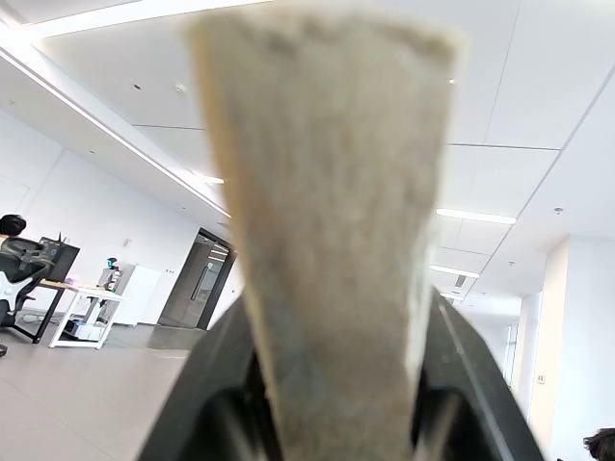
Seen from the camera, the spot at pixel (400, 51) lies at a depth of 0.047 metres.
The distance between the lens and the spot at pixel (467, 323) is 0.061 metres.
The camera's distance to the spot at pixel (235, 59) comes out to 0.050 metres.
